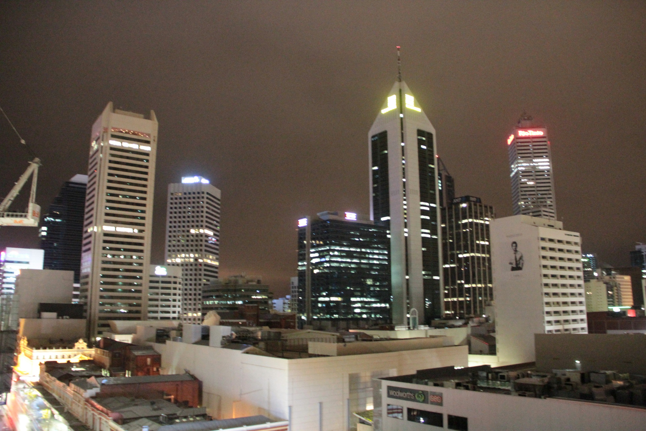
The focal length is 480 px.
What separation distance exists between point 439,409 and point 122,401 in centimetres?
3117

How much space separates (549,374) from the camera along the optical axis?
42969mm

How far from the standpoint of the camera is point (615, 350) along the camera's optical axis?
51.9m

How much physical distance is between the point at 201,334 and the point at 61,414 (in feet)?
68.8

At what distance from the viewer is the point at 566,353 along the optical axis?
5478cm

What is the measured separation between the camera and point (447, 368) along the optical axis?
44.1 metres

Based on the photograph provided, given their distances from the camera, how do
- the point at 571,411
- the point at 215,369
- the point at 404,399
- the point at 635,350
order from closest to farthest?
the point at 571,411 → the point at 404,399 → the point at 635,350 → the point at 215,369

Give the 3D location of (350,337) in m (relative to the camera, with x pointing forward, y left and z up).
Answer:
(62.94, -3.55, -15.87)

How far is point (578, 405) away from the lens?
27.3 meters

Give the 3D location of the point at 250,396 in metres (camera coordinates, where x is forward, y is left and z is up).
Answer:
(50.66, 7.58, -19.00)

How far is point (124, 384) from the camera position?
5362 centimetres

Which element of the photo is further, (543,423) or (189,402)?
(189,402)

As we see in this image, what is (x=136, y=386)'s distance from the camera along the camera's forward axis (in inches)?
2122

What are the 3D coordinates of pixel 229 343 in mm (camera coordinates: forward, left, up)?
(60656, 11826, -16081)

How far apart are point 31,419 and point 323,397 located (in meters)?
32.7

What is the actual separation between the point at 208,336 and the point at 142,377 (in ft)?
52.3

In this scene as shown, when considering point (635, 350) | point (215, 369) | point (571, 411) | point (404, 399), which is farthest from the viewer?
point (215, 369)

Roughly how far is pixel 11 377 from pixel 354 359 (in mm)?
53762

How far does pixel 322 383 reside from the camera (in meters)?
47.9

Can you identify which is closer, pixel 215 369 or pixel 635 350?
pixel 635 350

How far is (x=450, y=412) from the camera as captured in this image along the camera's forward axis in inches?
1313

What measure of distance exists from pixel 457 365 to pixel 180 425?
133 feet

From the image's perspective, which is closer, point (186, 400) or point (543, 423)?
point (543, 423)
